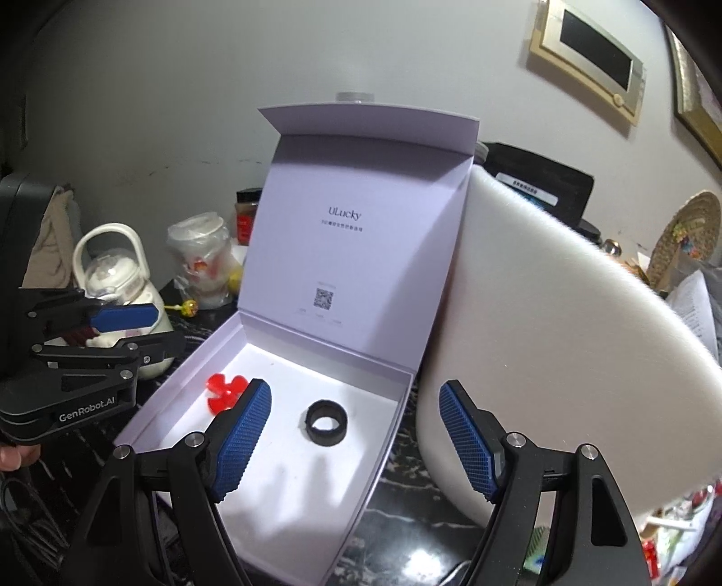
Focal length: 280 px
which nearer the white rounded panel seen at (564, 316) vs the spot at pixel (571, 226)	The white rounded panel seen at (564, 316)
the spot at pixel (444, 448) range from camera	8.7 inches
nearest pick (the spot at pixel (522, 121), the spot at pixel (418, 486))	The spot at pixel (418, 486)
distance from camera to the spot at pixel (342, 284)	10.9 inches
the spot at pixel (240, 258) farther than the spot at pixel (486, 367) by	9.4 inches
